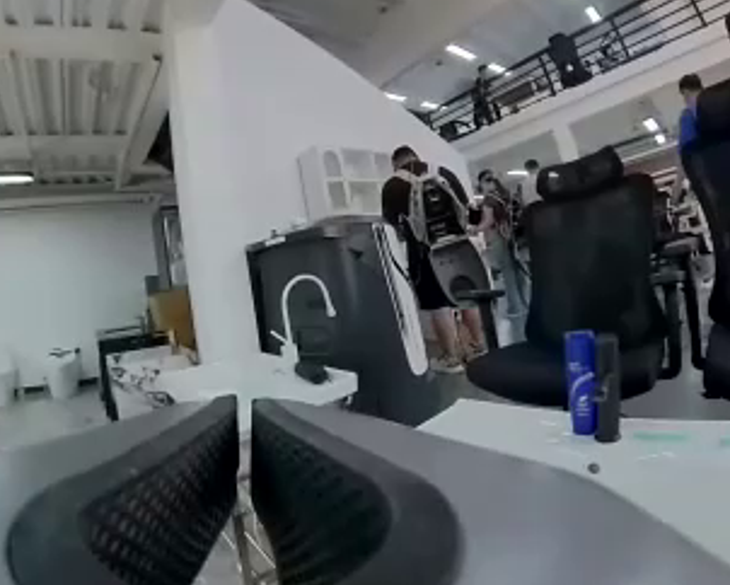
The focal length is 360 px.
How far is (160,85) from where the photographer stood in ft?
6.872

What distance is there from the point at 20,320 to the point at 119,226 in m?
1.857

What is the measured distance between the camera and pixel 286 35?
3095 millimetres

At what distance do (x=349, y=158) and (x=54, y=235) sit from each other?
12.743 feet

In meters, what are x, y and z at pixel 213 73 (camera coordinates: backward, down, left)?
(-1.639, -1.201, 0.776)

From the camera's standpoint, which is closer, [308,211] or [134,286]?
[308,211]

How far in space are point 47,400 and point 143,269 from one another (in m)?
2.150

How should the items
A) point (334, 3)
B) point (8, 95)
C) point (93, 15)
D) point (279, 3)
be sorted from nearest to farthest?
1. point (93, 15)
2. point (8, 95)
3. point (279, 3)
4. point (334, 3)

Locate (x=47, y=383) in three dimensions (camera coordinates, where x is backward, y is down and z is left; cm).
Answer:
(-343.8, 135.6, 379.0)

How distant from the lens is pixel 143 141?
112.64 inches

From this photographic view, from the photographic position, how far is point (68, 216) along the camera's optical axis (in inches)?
142.68

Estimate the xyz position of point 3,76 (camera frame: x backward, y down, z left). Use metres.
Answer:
(-1.468, -1.531, 2.562)

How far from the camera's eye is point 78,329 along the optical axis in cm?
380.0

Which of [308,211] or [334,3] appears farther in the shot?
[334,3]

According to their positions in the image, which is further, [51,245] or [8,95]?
[51,245]

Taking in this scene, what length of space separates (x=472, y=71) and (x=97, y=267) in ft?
25.774

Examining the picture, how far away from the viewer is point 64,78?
1781 millimetres

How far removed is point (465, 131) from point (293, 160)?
204.57 inches

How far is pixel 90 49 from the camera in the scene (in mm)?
1489

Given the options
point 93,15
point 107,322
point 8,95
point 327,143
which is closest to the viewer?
point 93,15

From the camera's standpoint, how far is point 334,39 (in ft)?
21.249

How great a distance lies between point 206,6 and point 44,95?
5.795 feet

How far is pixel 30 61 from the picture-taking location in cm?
145.5
